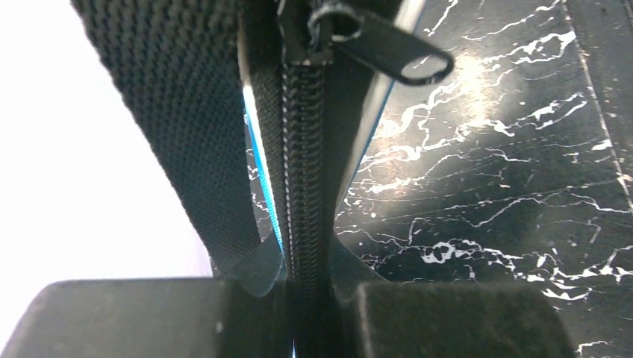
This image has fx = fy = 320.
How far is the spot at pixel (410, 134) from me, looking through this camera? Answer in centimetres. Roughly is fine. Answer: Around 41 centimetres.
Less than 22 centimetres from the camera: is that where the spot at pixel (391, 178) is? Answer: No
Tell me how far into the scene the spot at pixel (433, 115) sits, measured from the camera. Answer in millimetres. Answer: Roughly 385 millimetres from the viewpoint.
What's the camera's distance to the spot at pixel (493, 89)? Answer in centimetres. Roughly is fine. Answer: The spot at pixel (493, 89) sits about 34 centimetres away.
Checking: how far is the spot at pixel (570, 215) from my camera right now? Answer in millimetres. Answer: About 309 millimetres.
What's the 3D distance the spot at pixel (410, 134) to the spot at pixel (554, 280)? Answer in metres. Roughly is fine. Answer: 0.22 metres or so.
